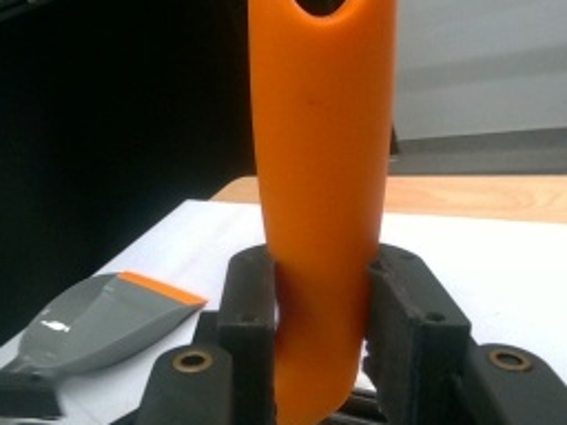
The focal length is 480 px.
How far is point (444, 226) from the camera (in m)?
0.402
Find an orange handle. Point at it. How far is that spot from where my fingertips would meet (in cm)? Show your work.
Where the fingertips would meet: pixel (315, 295), depth ~ 11.2 cm
Orange handle: pixel (320, 56), depth ~ 7.7 cm
Forward = object depth - fingertip depth = 7.7 - 11.2 = -3.5 cm
Right of the fingertips ~ -0.2 cm
Down from the fingertips ~ -4.1 cm
Straight-line distance = sqrt(forward**2 + right**2 + down**2) = sqrt((-3.5)**2 + (-0.2)**2 + (-4.1)**2) = 5.4 cm
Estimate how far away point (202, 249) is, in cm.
56.4
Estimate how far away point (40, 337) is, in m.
0.520
